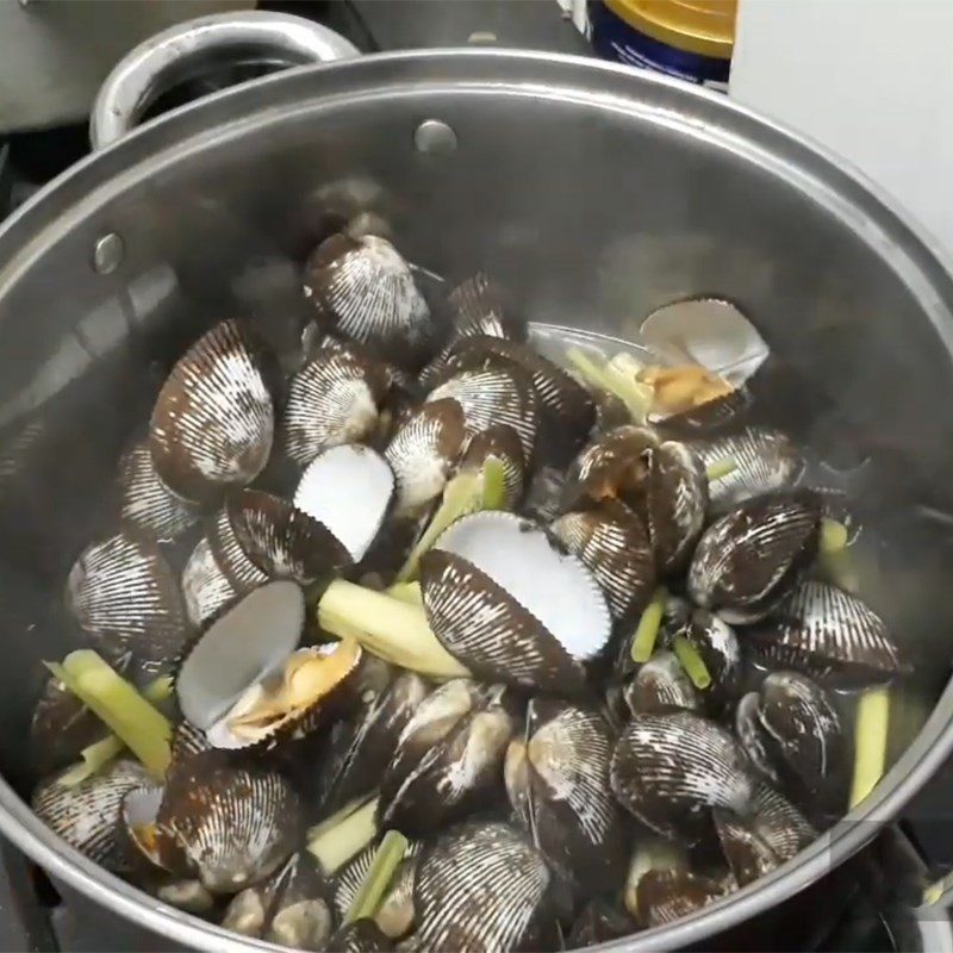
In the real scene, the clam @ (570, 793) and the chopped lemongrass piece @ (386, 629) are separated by 8 cm, point to point.
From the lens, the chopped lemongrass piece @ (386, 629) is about 52 cm away.
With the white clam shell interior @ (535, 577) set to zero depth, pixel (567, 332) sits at 12 cm.
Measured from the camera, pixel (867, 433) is 58 cm away.
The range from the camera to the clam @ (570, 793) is 47 cm.
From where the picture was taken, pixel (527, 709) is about 50 cm away.
